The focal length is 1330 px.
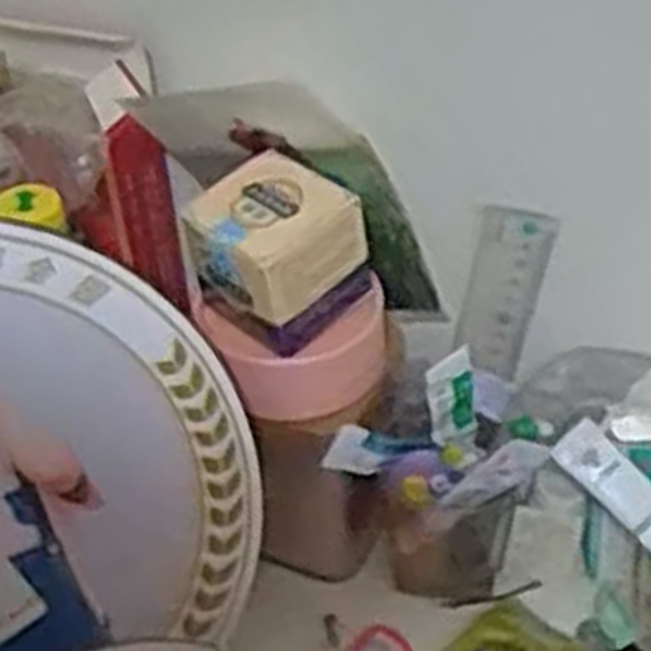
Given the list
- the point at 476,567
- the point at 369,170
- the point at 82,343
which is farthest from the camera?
the point at 476,567

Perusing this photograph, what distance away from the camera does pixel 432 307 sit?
60.7 cm

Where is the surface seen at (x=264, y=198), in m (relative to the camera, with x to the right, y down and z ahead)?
(-0.026, -0.054, 0.555)

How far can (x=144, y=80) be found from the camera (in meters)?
0.598

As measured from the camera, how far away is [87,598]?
54.5cm

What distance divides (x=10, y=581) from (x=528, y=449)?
22.1 centimetres

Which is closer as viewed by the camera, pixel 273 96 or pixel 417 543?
pixel 273 96

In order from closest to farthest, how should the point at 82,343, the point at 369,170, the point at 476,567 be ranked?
1. the point at 82,343
2. the point at 369,170
3. the point at 476,567

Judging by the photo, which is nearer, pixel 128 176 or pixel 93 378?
pixel 93 378

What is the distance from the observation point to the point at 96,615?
1.797 feet

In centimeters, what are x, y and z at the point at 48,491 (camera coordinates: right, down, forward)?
(-11.1, 6.6, 53.1)

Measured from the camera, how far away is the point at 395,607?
2.080 ft

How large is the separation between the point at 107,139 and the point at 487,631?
0.921 ft

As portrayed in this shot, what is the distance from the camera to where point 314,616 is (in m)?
0.622

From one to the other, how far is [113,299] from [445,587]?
9.02 inches

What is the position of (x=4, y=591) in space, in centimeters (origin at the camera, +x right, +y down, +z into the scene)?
(-13.0, 10.7, 54.0)

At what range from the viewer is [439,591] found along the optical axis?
2.106ft

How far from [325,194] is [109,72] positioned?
113 millimetres

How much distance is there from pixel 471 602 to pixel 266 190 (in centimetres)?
22.0

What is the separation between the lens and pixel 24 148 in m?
0.596

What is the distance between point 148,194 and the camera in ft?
2.023

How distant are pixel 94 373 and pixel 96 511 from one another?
0.189 ft
